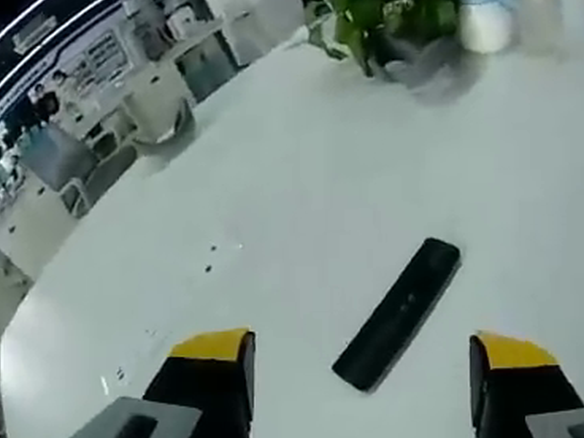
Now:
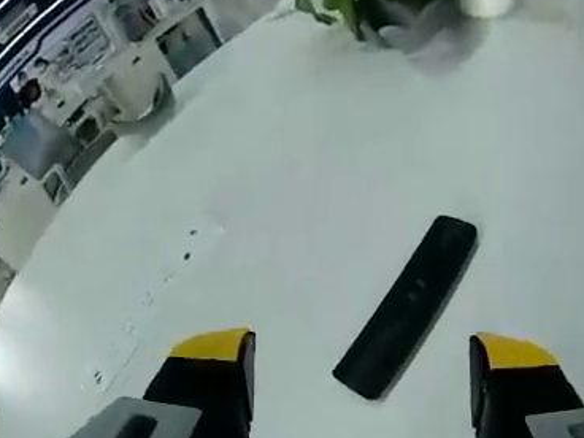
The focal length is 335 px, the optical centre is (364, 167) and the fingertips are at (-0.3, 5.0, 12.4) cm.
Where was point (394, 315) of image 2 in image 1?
[389, 316]
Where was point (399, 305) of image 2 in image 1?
[393, 310]
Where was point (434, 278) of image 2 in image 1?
[422, 291]
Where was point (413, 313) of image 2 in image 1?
[403, 319]
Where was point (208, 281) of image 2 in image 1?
[225, 292]
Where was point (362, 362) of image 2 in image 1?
[362, 357]
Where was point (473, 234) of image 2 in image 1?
[456, 255]
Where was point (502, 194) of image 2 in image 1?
[486, 219]
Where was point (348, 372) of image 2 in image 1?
[346, 366]
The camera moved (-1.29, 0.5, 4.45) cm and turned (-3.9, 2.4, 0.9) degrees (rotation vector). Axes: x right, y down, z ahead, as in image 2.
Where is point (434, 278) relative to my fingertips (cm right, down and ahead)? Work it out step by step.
Match in image 1: (422, 291)
Lens distortion: small
Corrected for the turn = (422, 291) rotated by (3.9, -2.4, -0.9) degrees = (408, 264)
Disparity in x = 408 - 434 = -26 px
Pixels from centre = 408 - 364 = 44 px
Depth = (focal length * move right - pixels from centre * move ahead) / disparity = (335 * (-1.29) - 44 * 4.45) / (-26) = (-432.15 - 195.8) / (-26) = -627.95 / (-26) = 24.2 cm
Right of the camera ≈ 5.3 cm
Down from the camera ≈ 8.5 cm
Offset = (right, down, depth) - fingertips = (5.3, 8.5, 24.2) - (-0.3, 5.0, 12.4) = (5.6, 3.5, 11.8) cm
Between the fingers? no
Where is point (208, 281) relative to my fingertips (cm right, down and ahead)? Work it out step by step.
Match in image 1: (225, 292)
Lens distortion: too large to triangulate
Depth ≈ 30.5 cm
Right of the camera ≈ -16.1 cm
Down from the camera ≈ 11.8 cm
Offset = (right, down, depth) - fingertips = (-16.1, 11.8, 30.5) - (-0.3, 5.0, 12.4) = (-15.8, 6.8, 18.1) cm
Between the fingers? no
